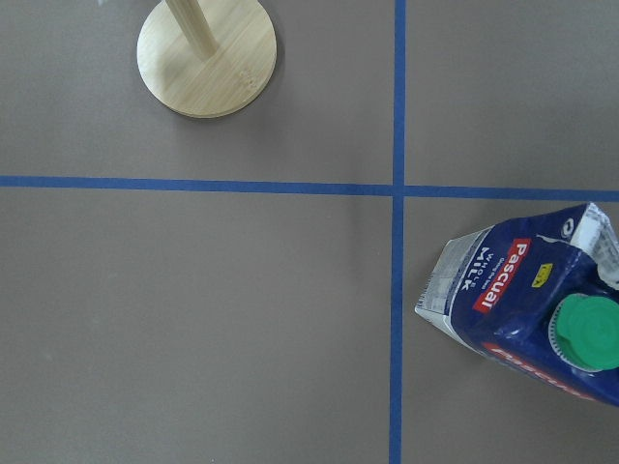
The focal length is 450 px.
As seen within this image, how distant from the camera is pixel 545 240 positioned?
21.5 cm

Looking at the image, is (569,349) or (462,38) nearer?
(569,349)

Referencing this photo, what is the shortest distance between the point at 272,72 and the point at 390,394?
0.302 meters

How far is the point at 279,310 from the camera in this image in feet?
1.273

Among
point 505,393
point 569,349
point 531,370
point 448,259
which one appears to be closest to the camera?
point 569,349

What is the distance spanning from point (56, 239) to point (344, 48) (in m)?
0.312

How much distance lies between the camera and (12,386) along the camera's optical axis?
0.390m

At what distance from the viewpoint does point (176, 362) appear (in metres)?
0.387

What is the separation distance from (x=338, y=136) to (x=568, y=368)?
26.8 cm

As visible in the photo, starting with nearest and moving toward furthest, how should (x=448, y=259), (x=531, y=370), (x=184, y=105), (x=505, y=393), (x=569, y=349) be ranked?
1. (x=569, y=349)
2. (x=531, y=370)
3. (x=448, y=259)
4. (x=505, y=393)
5. (x=184, y=105)

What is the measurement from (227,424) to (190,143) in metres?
0.248

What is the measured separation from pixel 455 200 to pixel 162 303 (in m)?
0.271

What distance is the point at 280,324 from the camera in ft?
1.268

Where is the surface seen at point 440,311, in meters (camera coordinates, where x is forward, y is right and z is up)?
(0.300, 0.087, -0.051)

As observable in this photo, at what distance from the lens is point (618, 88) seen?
0.397 meters

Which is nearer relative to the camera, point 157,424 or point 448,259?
point 448,259

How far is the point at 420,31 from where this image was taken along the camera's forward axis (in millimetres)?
410

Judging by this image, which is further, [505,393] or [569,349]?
[505,393]

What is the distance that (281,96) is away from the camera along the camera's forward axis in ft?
1.340

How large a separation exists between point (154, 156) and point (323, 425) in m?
0.278

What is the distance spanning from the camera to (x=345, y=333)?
0.384 meters

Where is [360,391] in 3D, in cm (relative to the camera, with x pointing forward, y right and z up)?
(37.8, 4.2, -13.2)

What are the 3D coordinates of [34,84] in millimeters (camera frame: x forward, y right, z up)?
(420, -258, 141)
